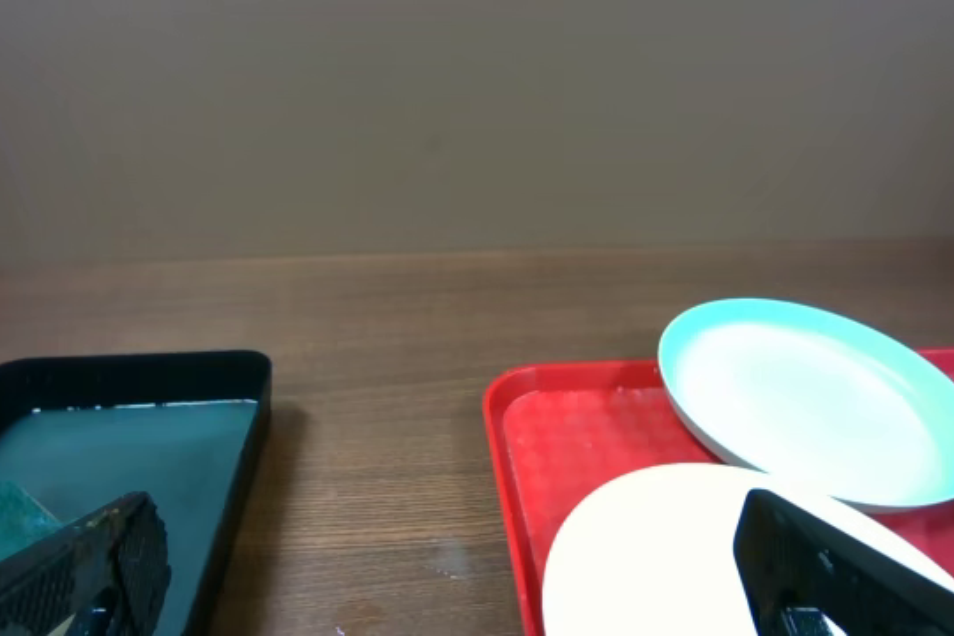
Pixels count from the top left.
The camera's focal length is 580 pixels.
* **sideways move to the black tray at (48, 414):** Left: 26.8 cm
* **TCP delta to the smeared white plate at (640, 567):** Right: 9.2 cm, down: 15.8 cm and forward: 12.6 cm
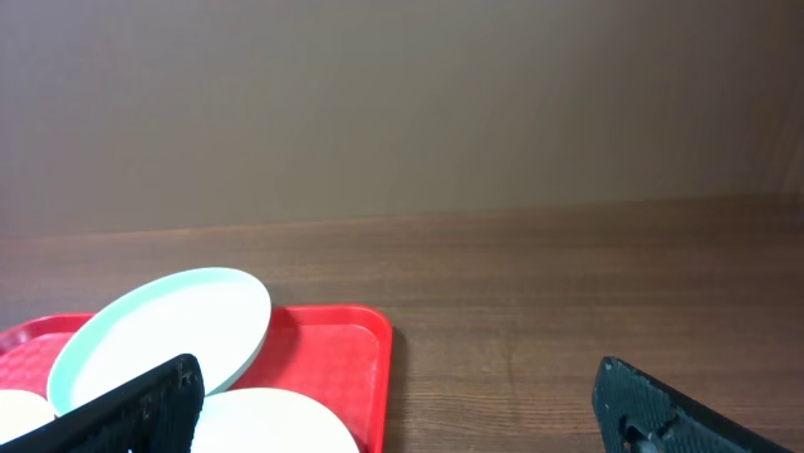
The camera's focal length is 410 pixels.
* **sideways move to the smeared white plate at (196, 313):** Left: 20.8 cm
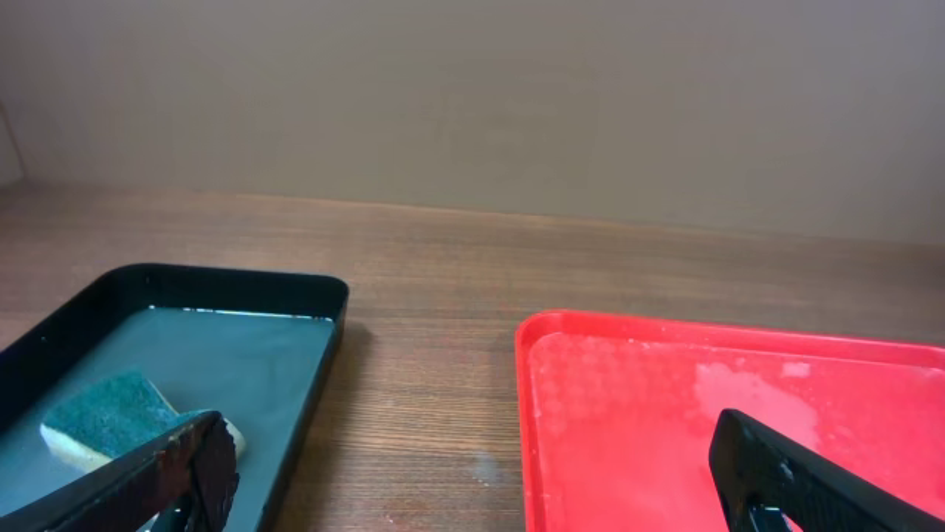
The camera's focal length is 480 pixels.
* **sideways move to the black tray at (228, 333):** Left: 18.8 cm
